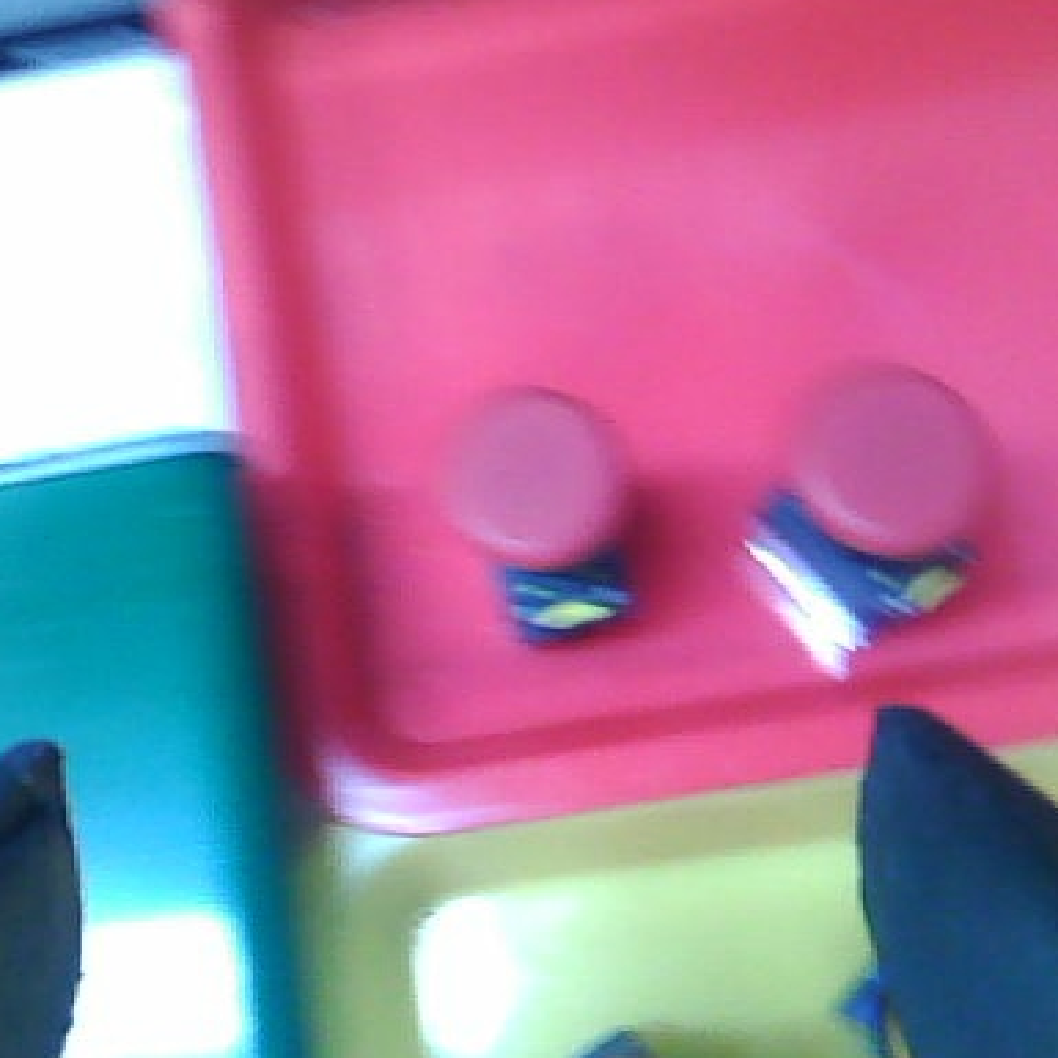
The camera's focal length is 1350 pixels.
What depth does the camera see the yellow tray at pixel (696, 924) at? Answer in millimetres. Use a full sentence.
The estimated depth of the yellow tray at pixel (696, 924) from the camera is 315 mm.

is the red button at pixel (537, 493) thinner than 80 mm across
yes

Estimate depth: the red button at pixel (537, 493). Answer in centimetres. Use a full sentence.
The camera sees the red button at pixel (537, 493) at a depth of 27 cm.

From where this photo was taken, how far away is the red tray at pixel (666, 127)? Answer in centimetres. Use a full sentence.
Measured from the camera, the red tray at pixel (666, 127) is 38 cm away.

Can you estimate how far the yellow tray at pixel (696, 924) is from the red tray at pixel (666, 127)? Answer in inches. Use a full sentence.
A string stretched from the red tray at pixel (666, 127) to the yellow tray at pixel (696, 924) would measure 8 in.

